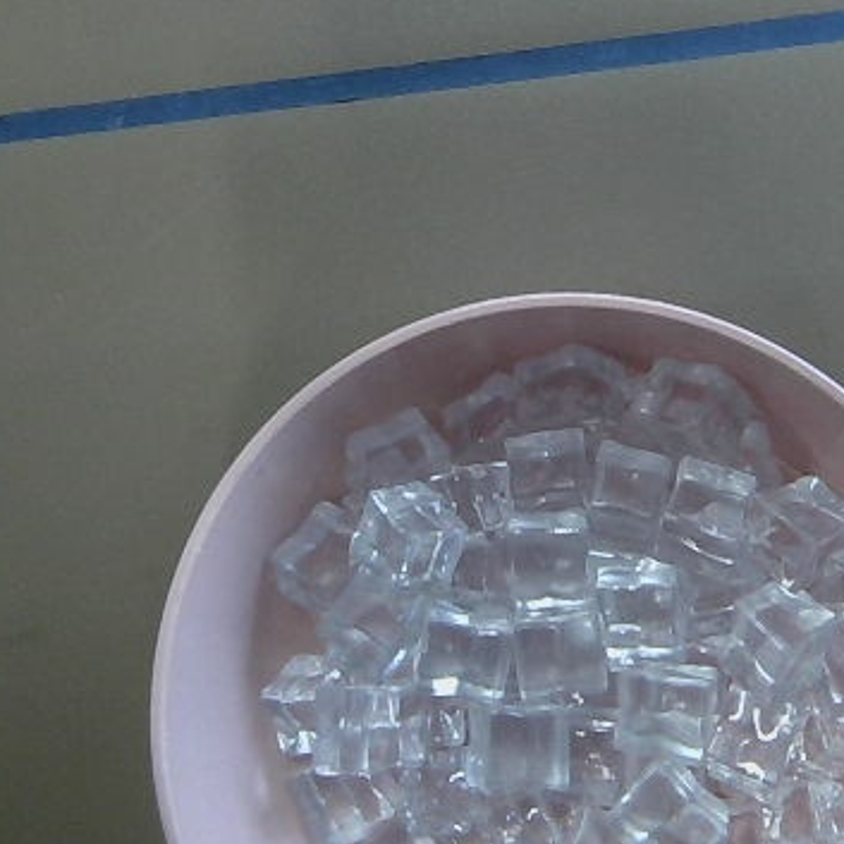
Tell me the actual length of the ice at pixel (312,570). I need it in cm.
~3.0 cm.

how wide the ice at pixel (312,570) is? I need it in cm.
~2.1 cm.

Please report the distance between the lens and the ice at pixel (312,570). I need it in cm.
~31.4 cm.

